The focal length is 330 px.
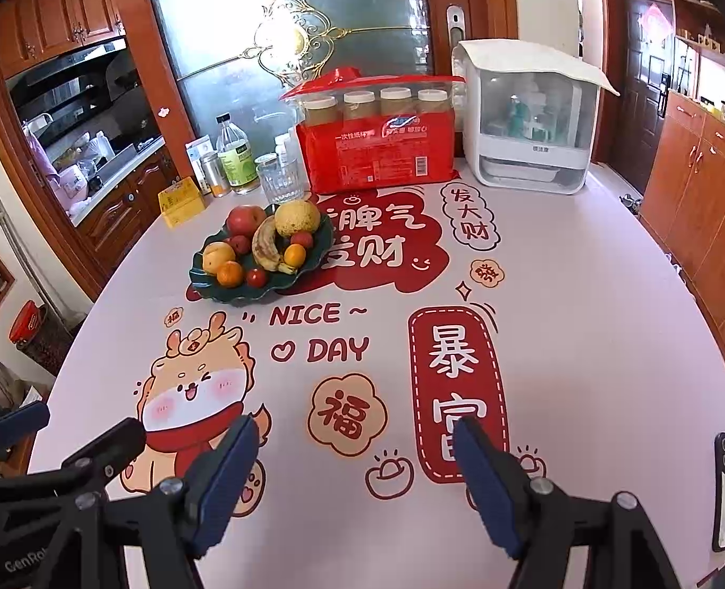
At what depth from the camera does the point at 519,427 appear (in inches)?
10.68

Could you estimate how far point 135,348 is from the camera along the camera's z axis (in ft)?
1.34

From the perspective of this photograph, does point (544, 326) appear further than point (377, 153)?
No

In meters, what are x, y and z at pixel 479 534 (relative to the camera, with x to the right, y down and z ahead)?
(0.104, 0.202, 0.209)

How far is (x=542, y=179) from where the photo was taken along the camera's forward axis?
55.3cm

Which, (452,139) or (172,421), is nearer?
(172,421)

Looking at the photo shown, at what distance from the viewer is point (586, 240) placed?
17.91 inches

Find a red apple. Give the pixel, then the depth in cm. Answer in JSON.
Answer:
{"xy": [245, 219], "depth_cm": 50.1}

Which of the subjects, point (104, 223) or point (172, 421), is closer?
point (172, 421)

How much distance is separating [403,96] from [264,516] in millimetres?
630

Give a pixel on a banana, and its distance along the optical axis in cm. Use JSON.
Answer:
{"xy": [265, 244], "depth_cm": 45.8}

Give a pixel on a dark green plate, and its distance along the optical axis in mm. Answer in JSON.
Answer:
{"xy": [206, 285], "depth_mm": 451}

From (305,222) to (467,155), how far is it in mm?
385

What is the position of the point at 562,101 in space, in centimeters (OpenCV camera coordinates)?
(36.0, -36.6, 43.1)

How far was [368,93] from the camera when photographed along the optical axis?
49.6 centimetres

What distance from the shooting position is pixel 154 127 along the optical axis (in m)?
1.64

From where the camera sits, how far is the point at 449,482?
0.808 ft

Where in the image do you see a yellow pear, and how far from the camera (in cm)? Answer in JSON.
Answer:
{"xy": [298, 217], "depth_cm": 46.8}

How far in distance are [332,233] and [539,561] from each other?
467 mm

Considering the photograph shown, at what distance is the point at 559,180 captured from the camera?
1.803 feet

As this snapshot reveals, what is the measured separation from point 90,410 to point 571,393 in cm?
64.2
